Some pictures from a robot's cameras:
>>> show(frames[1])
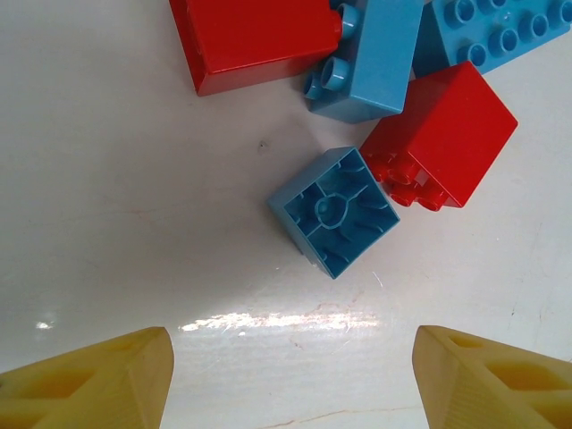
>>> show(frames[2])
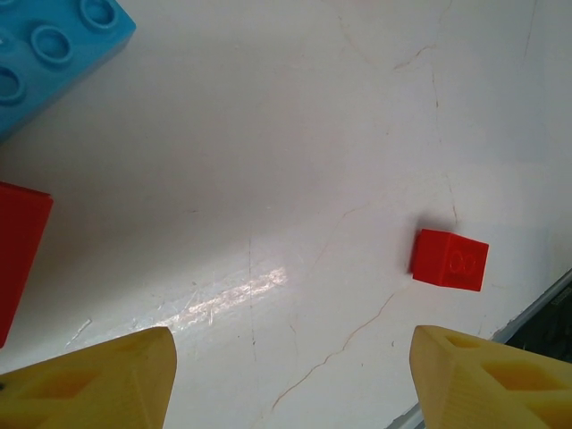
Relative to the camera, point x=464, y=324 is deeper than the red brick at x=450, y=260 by 5.6 cm.
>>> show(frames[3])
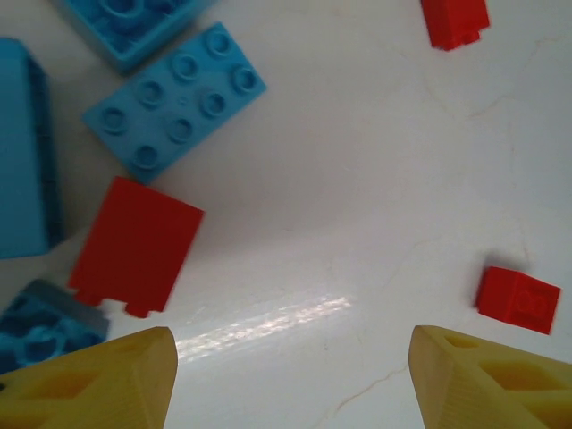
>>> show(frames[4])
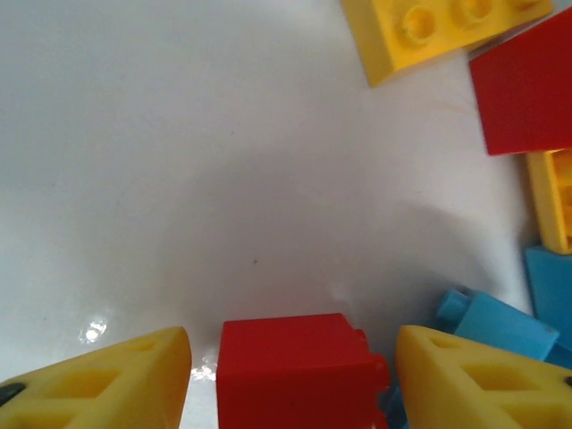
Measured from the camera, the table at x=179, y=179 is 10.5 cm away.
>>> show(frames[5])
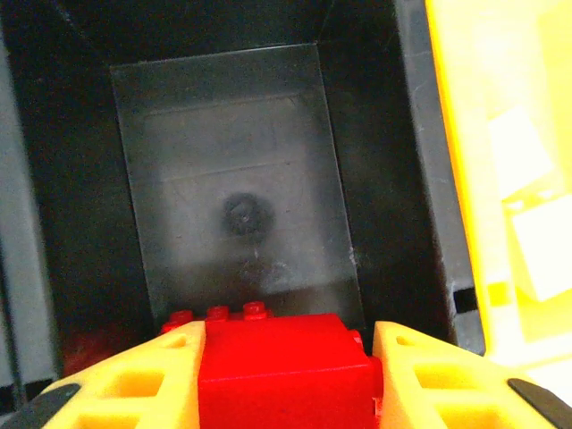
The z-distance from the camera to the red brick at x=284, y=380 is 6.9 cm.
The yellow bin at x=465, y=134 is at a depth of 9.7 cm.
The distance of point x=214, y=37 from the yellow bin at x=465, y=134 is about 11.2 cm.
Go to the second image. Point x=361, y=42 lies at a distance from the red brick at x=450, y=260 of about 13.4 cm.
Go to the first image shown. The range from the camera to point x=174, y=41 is 11.4 cm.
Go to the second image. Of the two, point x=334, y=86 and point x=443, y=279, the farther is point x=443, y=279.
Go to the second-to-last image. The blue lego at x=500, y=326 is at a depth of 8.8 cm.
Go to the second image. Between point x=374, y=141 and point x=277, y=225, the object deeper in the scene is point x=374, y=141.
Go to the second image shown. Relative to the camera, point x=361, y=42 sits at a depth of 18.3 cm.
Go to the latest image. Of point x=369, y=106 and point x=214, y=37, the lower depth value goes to point x=369, y=106.
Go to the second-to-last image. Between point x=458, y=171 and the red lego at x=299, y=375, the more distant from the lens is point x=458, y=171.
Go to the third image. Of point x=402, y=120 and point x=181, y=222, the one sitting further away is point x=402, y=120.
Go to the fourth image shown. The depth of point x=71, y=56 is 9.9 cm.
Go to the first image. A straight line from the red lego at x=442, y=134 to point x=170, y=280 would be 10.5 cm long.
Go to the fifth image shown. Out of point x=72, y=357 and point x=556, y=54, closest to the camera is point x=72, y=357.
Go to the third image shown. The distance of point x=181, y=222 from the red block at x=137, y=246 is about 1.6 cm.
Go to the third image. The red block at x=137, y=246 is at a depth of 11.6 cm.
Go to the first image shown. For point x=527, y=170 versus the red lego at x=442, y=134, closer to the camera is the red lego at x=442, y=134.
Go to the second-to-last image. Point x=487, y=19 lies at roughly 9.0 cm from the camera.
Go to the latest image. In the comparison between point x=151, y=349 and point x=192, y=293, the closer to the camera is point x=151, y=349.
